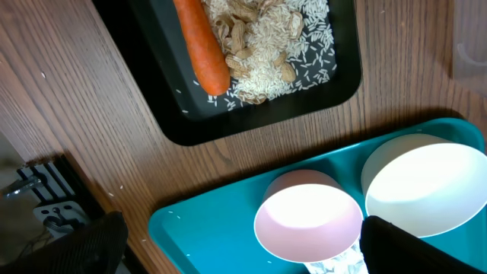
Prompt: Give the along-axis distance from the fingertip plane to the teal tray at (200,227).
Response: 18.6 cm.

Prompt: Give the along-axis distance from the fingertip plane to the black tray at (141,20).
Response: 18.0 cm.

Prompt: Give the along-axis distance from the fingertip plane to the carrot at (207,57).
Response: 15.4 cm.

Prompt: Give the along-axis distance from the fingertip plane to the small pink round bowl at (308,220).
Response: 17.2 cm.

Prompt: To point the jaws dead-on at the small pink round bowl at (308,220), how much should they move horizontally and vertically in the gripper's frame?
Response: Right 8.5 cm, down 16.8 cm.

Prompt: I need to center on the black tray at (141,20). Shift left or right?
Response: Left.

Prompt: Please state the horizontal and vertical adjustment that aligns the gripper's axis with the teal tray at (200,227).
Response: Left 6.2 cm, down 19.7 cm.

